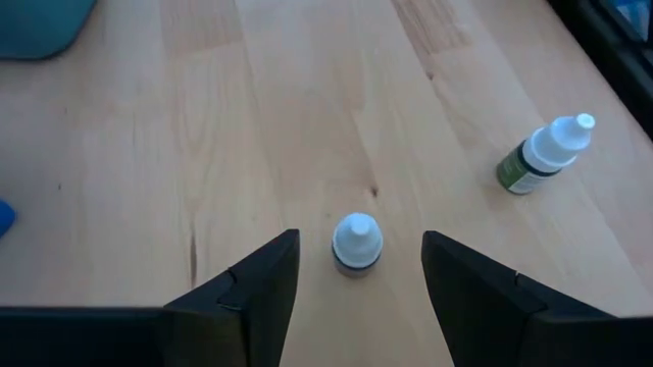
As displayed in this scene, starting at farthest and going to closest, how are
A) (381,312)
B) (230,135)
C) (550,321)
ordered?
(230,135), (381,312), (550,321)

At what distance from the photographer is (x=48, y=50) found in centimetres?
19.0

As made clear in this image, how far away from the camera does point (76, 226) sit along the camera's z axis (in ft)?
0.508

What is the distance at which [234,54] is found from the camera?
0.632 ft

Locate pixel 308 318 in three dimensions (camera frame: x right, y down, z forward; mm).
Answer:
(-9, 55, 137)

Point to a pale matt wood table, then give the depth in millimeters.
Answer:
(305, 121), 173 millimeters

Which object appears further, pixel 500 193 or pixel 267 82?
pixel 267 82

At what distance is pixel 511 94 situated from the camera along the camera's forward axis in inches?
6.97

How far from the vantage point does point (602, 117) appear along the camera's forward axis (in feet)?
0.560

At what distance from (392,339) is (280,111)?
0.123 m

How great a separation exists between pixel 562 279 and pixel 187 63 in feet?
0.722

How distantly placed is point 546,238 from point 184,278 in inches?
6.40

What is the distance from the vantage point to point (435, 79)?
0.182 meters

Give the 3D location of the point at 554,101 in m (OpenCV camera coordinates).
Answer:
(0.120, -0.046, 0.175)

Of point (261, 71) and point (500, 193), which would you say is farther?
point (261, 71)

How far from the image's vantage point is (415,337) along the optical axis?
133mm

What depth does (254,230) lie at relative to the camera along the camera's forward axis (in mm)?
152

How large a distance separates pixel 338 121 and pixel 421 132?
43 mm
